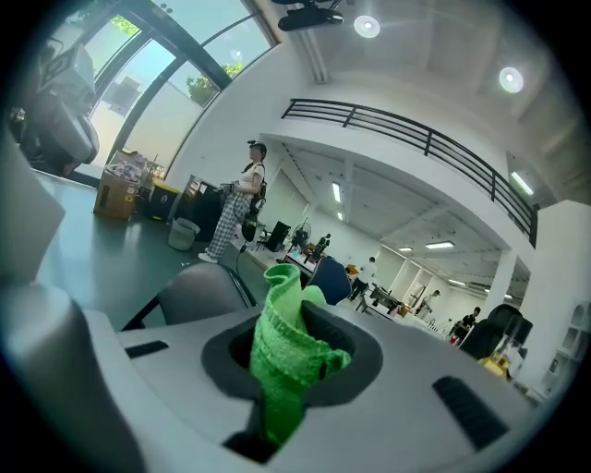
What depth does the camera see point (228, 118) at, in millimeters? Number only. 1937
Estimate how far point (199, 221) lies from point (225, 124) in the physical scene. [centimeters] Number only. 179.6
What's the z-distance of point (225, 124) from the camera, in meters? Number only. 1.962
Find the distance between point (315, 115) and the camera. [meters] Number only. 2.357
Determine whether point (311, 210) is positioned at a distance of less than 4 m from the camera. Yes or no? no
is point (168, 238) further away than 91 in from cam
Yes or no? no
